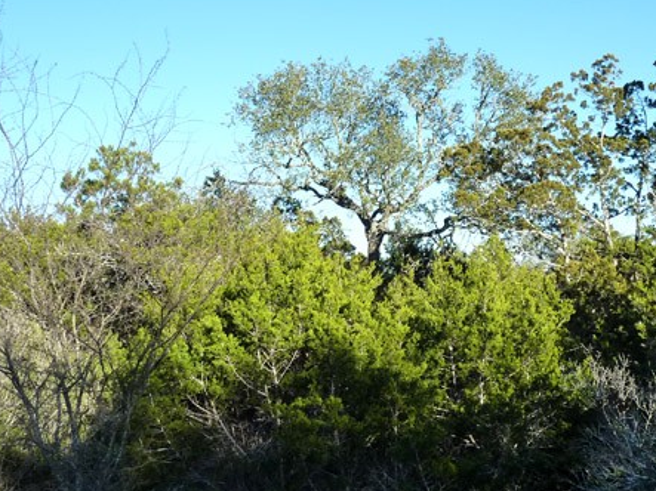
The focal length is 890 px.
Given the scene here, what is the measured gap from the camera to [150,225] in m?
11.1

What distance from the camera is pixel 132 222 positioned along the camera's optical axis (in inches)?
335

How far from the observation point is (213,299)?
10.1m

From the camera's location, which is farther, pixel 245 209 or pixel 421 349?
pixel 245 209

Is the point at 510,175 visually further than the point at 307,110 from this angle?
No

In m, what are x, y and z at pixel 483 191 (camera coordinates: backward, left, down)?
(-24.58, -4.32, -1.50)

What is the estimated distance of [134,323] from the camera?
454 inches

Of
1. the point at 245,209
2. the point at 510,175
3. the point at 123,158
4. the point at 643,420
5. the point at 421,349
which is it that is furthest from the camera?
the point at 510,175

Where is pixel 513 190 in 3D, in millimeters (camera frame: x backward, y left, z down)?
(-24043, -5043, -1512)

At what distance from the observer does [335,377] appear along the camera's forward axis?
394 inches

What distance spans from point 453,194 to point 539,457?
57.4 ft

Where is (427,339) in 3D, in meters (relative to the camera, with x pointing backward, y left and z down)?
(-10.72, -1.20, 1.13)

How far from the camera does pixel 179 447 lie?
10193 mm

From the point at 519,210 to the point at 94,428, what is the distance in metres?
16.9

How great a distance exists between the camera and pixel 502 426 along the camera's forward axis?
996 centimetres

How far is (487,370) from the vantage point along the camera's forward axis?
1019cm

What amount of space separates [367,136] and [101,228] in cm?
2356

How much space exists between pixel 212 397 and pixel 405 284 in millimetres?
3765

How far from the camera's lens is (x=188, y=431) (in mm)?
10131

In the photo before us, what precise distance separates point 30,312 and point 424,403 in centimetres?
509

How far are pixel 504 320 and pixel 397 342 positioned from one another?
128 cm

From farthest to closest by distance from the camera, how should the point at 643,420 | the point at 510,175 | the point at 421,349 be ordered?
the point at 510,175 > the point at 421,349 > the point at 643,420
